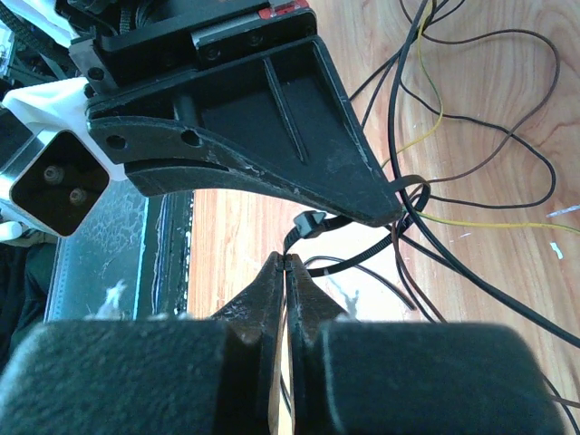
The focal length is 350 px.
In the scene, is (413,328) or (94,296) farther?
(94,296)

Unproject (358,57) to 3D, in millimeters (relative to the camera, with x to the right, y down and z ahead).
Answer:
(63, -139, 310)

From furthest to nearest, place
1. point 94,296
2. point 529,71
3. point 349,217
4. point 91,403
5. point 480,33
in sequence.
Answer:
point 94,296 → point 480,33 → point 529,71 → point 349,217 → point 91,403

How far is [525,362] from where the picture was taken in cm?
3.1

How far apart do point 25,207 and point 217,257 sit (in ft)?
0.801

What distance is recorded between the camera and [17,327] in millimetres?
945

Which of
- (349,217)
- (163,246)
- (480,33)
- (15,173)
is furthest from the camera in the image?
(163,246)

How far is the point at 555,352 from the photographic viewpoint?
0.589 feet

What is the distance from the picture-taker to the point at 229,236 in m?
0.381

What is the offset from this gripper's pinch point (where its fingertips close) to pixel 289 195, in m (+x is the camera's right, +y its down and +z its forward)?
(0.007, -0.027, -0.012)

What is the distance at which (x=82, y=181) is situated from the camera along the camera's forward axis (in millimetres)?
176

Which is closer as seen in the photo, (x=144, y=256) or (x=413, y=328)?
(x=413, y=328)

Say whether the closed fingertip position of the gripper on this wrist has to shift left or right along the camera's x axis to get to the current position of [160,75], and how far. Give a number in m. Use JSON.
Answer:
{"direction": "left", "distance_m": 0.046}

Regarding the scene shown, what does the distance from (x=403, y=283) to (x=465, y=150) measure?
0.319 feet

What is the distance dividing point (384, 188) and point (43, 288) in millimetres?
1117

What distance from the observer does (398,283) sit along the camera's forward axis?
24.4 centimetres

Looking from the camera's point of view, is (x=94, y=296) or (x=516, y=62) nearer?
(x=516, y=62)

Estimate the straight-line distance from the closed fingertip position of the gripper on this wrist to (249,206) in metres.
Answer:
0.224

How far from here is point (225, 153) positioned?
0.439ft

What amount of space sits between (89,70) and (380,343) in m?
0.150

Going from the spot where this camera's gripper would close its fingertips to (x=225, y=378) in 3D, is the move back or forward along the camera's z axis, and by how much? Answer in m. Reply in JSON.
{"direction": "back", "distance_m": 0.114}

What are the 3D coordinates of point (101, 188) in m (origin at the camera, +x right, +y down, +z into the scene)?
(-0.100, -0.015, 0.188)

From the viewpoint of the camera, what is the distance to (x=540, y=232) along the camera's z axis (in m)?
0.194

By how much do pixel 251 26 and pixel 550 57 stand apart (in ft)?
0.613

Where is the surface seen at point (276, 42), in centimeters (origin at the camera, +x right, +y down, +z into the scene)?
(-0.4, -7.1, 14.3)

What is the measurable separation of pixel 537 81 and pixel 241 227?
27.2 centimetres

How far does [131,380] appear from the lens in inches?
1.20
